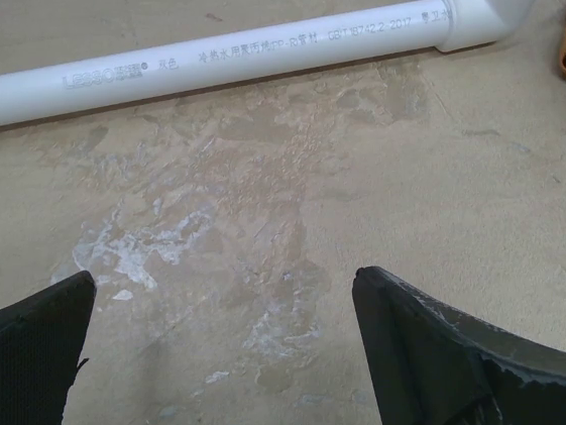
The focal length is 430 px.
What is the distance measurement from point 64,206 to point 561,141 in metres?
0.252

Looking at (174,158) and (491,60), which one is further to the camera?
(491,60)

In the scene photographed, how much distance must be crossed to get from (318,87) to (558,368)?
0.199 meters

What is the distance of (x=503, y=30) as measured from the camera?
24.3 cm

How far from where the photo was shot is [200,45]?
22.1cm

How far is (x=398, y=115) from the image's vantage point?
0.235m

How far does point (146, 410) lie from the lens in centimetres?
16.5

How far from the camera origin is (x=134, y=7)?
10.99 inches

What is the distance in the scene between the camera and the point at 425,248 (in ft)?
0.651

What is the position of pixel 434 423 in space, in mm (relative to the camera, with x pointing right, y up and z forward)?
(34, -47, 100)

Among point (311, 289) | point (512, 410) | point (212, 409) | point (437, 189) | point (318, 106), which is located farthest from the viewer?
point (318, 106)

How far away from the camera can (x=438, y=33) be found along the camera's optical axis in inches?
9.38

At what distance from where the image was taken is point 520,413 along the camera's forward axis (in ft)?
0.226

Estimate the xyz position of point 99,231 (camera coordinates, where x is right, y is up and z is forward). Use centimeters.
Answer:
(-8.8, -0.9, 20.1)

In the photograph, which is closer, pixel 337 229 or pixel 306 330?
pixel 306 330

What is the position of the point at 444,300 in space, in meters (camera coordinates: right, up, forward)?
(0.067, -0.037, 0.187)

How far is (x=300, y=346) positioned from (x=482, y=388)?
0.105m

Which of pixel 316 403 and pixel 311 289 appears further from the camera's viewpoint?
pixel 311 289

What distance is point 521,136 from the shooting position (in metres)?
0.228

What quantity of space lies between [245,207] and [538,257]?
0.132 m

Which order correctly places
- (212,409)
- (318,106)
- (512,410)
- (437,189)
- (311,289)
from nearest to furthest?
(512,410) < (212,409) < (311,289) < (437,189) < (318,106)

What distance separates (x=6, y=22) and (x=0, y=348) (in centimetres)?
27.2

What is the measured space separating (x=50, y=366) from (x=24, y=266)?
100 mm
